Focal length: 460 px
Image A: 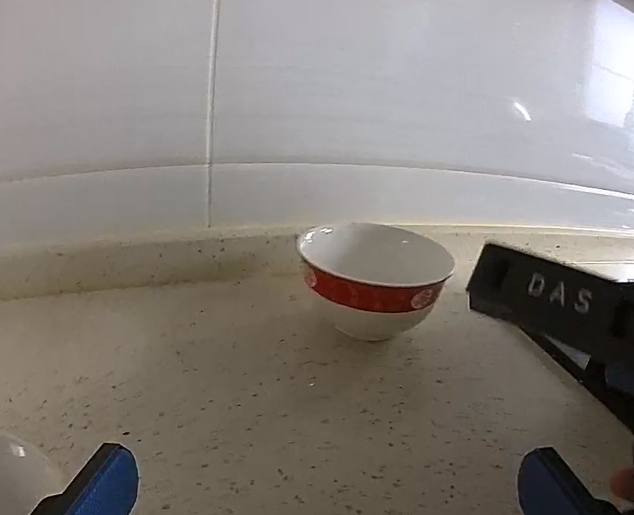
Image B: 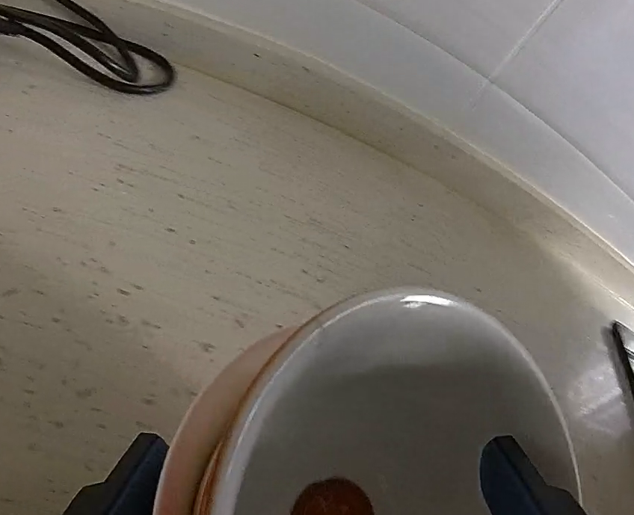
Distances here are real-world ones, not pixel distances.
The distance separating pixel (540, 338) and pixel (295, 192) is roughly 7.8 inches.
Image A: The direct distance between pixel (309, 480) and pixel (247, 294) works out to 6.8 inches.
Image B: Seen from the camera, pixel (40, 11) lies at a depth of 9.3 inches.
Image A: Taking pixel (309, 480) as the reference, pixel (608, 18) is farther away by 7.6 inches.
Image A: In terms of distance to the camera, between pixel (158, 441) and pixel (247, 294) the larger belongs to pixel (247, 294).
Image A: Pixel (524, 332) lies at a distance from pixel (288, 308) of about 7.1 inches.
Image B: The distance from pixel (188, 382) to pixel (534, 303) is 10.4 inches.
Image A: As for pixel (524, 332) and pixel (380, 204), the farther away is pixel (380, 204).
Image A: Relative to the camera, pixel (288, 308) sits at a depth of 12.9 inches.
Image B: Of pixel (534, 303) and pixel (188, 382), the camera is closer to pixel (188, 382).
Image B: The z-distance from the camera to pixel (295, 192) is 10.0 inches.
